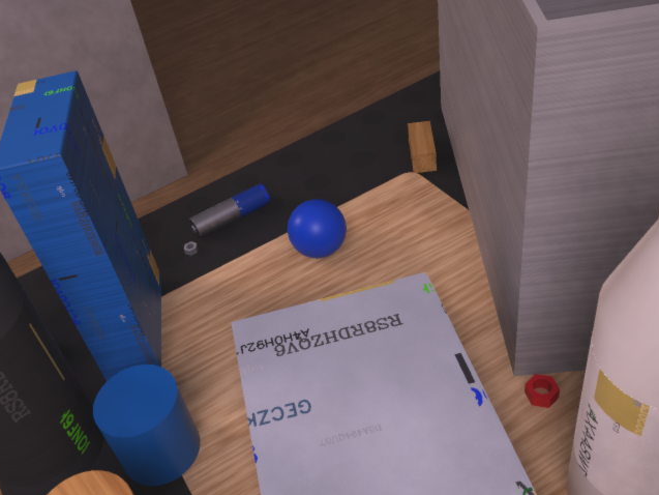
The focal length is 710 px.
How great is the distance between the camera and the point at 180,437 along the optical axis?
390 mm

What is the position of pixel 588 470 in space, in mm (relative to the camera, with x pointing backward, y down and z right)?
(-329, 101, 116)

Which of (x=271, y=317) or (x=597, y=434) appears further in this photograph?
(x=271, y=317)

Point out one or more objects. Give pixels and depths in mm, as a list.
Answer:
- battery (230, 210): 557 mm
- ball (317, 229): 492 mm
- cylinder (147, 425): 371 mm

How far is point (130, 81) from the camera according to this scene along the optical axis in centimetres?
192.2

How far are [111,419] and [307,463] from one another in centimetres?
10.9

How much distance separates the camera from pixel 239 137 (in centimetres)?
231.4

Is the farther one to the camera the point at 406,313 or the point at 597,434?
the point at 406,313

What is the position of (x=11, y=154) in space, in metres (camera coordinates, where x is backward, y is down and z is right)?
(-0.350, -0.047, -0.161)

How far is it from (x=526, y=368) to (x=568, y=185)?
0.438ft

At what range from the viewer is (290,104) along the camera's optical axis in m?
2.422

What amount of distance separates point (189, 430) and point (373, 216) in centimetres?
22.6

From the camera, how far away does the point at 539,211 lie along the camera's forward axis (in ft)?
1.119

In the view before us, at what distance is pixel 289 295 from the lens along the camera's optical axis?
0.498m

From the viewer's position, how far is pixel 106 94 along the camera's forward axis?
1.902 m

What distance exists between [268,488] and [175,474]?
7.2 cm

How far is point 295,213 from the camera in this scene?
0.503 meters
